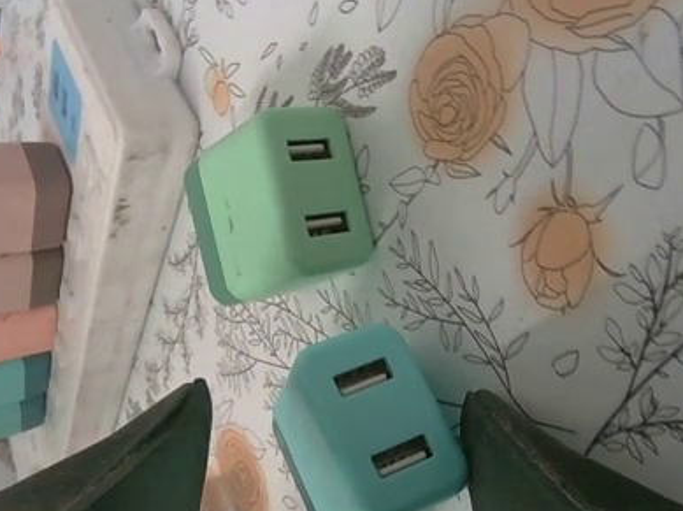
Seen from the camera, which direction should I sweep my arm to get from the white power strip over to the teal USB charger plug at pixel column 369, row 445: right or left?
right
If columns are counted from the image's left edge, is the white power strip's column number minus the teal USB charger plug's positive or negative?
negative
Measuring in pixels up from the bottom edge of the photo, is the teal USB charger plug at a lesser height than the white power strip?
yes
For the white power strip and the teal USB charger plug to be equally far from the camera by moving only the teal USB charger plug, should the teal USB charger plug go toward the camera or away from the camera?
away from the camera
